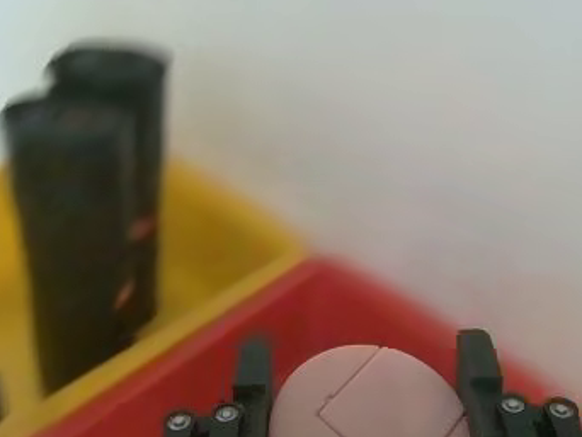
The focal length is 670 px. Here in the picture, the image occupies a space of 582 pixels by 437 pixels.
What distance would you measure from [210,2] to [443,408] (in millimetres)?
301

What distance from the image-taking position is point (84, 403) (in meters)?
0.277

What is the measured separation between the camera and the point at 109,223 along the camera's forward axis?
28.7cm

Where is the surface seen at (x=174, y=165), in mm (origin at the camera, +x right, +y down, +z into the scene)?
(-73, -34, 430)

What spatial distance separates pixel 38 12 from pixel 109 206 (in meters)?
0.277

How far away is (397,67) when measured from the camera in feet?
1.067

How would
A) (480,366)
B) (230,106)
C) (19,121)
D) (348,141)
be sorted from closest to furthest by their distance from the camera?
(480,366) → (19,121) → (348,141) → (230,106)

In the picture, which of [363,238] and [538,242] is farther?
[363,238]

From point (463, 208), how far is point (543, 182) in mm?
43

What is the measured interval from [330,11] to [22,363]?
252mm

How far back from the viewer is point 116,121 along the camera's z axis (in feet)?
0.900

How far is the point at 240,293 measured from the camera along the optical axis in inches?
13.50

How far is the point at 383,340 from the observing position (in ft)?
1.148

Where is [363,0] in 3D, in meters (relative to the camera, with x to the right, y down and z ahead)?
(0.036, -0.107, 0.326)

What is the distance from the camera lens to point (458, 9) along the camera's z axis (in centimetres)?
29.4

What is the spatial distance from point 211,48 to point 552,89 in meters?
0.204

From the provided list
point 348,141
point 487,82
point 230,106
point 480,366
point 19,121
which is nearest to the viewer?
point 480,366

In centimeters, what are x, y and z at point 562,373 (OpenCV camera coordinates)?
(13.3, 7.6, 32.0)

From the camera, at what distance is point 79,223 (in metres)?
0.282

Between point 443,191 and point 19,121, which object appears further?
point 443,191

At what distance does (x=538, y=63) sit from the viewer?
0.916ft

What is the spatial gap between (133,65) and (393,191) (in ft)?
0.470
